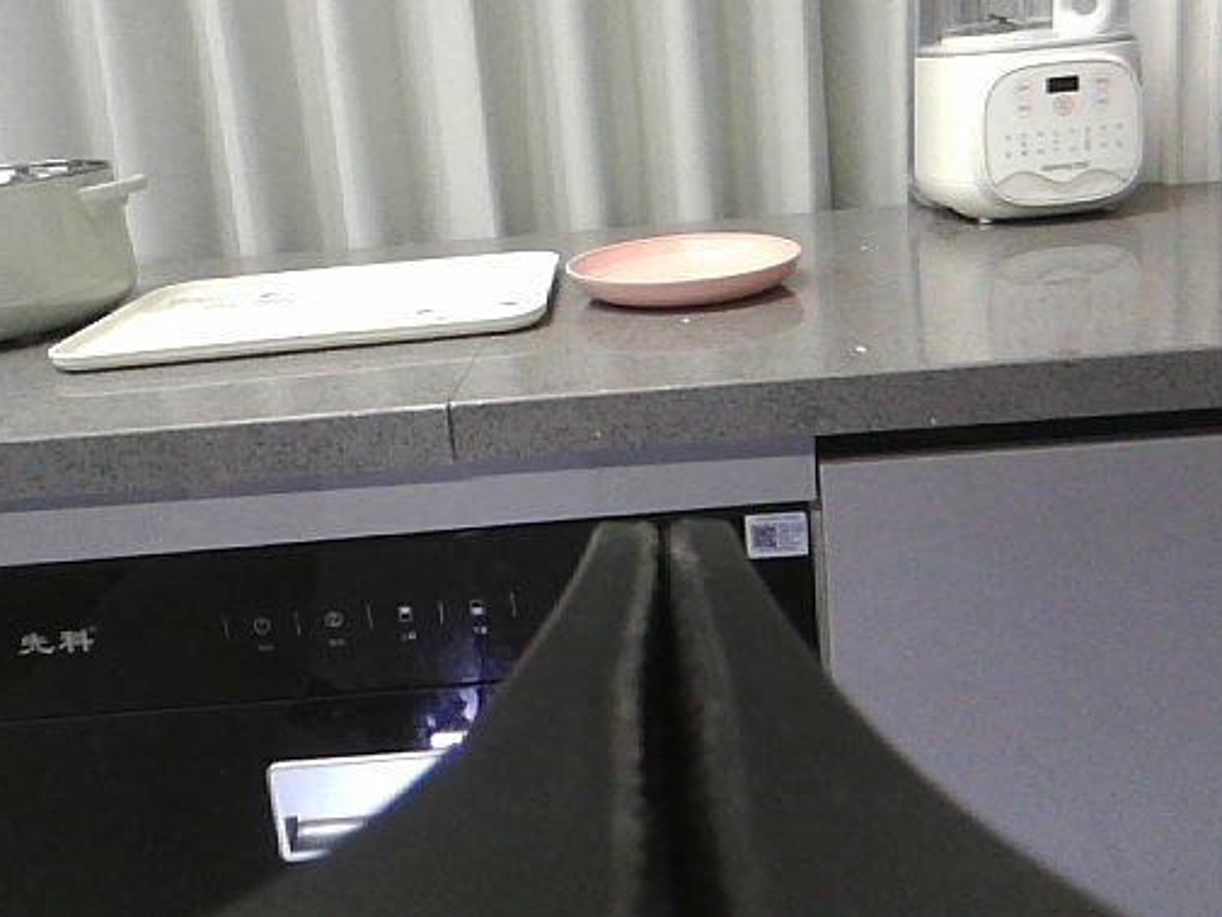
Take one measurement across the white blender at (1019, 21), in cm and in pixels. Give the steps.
Physical span: about 20.9 cm
Opposite edges: (915, 21), (1126, 21)
Span in the image = 1126 - 915 = 211 px
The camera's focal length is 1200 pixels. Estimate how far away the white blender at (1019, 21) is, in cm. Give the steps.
Depth = focal length * physical span / span in the image = 1200 * 20.9 / 211 = 118.9 cm
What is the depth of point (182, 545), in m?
0.775
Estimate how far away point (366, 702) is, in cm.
80.5
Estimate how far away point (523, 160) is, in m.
1.374
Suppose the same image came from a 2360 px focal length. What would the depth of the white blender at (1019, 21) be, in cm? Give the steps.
Depth = focal length * physical span / span in the image = 2360 * 20.9 / 211 = 233.8 cm
